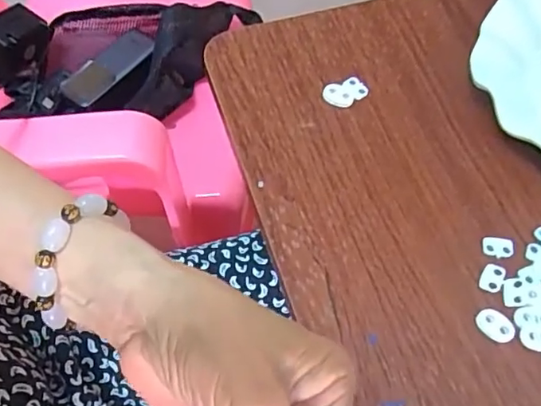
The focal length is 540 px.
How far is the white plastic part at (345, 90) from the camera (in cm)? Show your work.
Edge pixels: (323, 100), (367, 86)
Real size ≈ 3.4 cm
Size in pixels = √((367 − 323)² + (100 − 86)²) = 46 px
Distance from the camera = focal length × real size / size in pixels = 540 × 3.4 / 46 = 39.9 cm
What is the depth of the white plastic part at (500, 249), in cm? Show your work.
Edge pixels: (481, 246), (514, 250)
Real size ≈ 2.2 cm
Size in pixels = √((514 − 481)² + (250 − 246)²) = 33 px
Distance from the camera = focal length × real size / size in pixels = 540 × 2.2 / 33 = 36.0 cm
